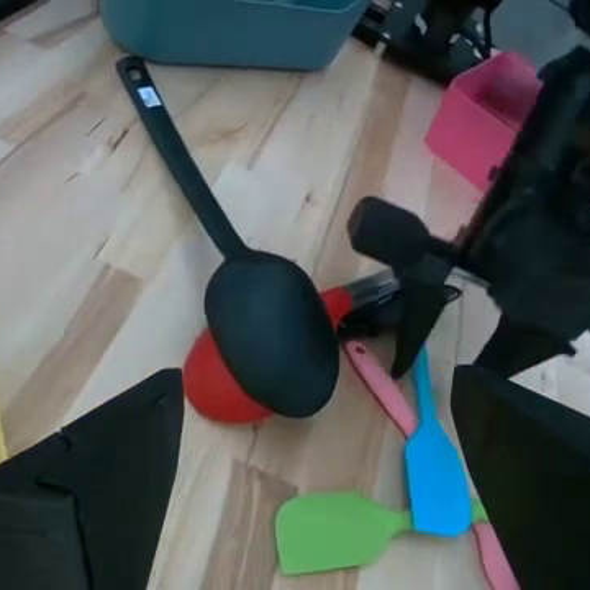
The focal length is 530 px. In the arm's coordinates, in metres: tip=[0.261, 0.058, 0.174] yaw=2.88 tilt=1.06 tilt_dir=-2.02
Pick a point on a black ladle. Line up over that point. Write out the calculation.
Black ladle: at (271, 328)
Where the gripper would land: (178, 582)
Gap right in the image ≈ 0.029 m
Gap up in the image ≈ 0.117 m
Image right, in the arm's axes = (cos(yaw), sin(yaw)) = (cos(2.88), sin(2.88)) = (-0.966, 0.259)
Image up, in the arm's axes = (-sin(yaw), cos(yaw)) = (-0.259, -0.966)
Move = gap right · image right + gap up · image up = 0.029 · (-0.966, 0.259) + 0.117 · (-0.259, -0.966) = (-0.058, -0.106) m
New position = tip + move = (0.261, 0.058) + (-0.058, -0.106) = (0.203, -0.048) m
Distance to move = √((-0.058)² + (-0.106)²) = 0.121 m
Lined up before moving (within 0.02 m)? 0.121 ≥ 0.02, so no
